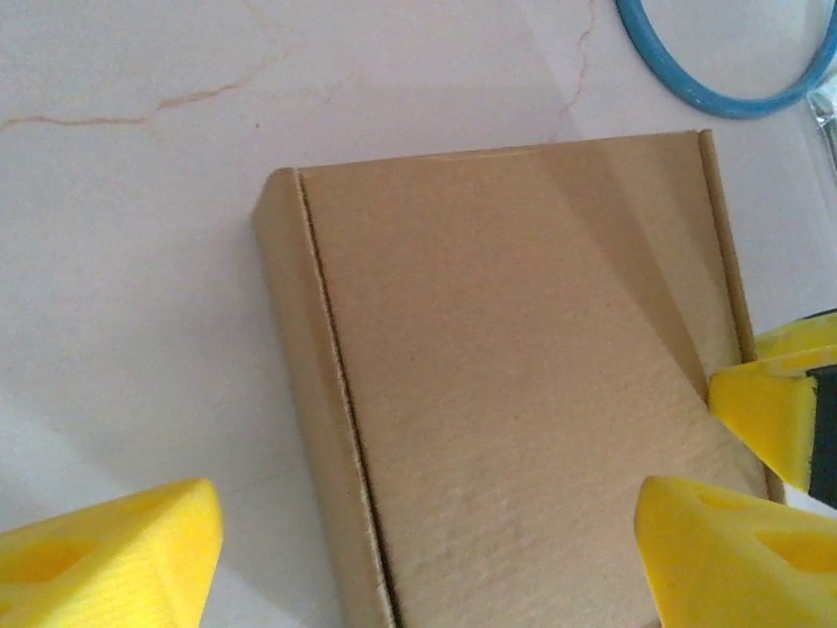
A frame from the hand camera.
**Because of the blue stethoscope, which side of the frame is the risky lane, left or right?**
right

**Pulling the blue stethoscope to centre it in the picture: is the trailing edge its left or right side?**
right

